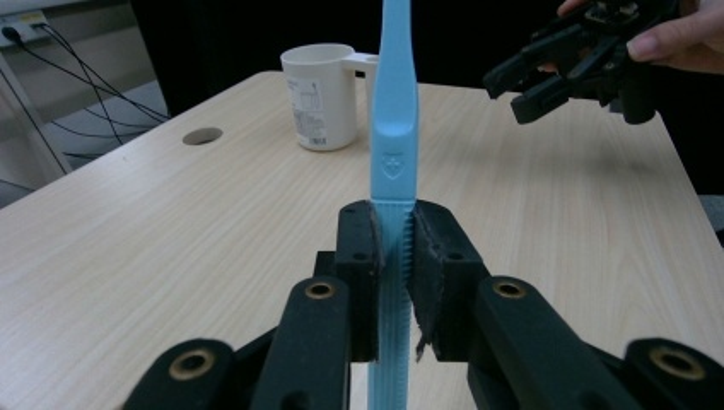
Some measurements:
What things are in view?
Toothbrush, mug, table, two grippers, hand, cables

Could you estimate how far the toothbrush at pixel column 393, row 154 is from the camera in cm?
The range from the camera to the toothbrush at pixel column 393, row 154 is 8.3 cm.

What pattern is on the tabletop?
Light wood grain

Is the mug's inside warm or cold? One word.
Unknown

Is the spot at column 574, row 84 or the spot at column 81, row 86 the nearer one?
When the spot at column 574, row 84 and the spot at column 81, row 86 are compared by distance to the camera, the closer is the spot at column 574, row 84.

Tell me if the spot at column 79, row 140 is beyond 300 cm from the camera.
no

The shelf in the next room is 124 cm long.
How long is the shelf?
The shelf is 124 cm long.

Can you tell how far the spot at column 328, row 130 is from the camera in cm?
From the lens, the spot at column 328, row 130 is about 39.0 cm away.

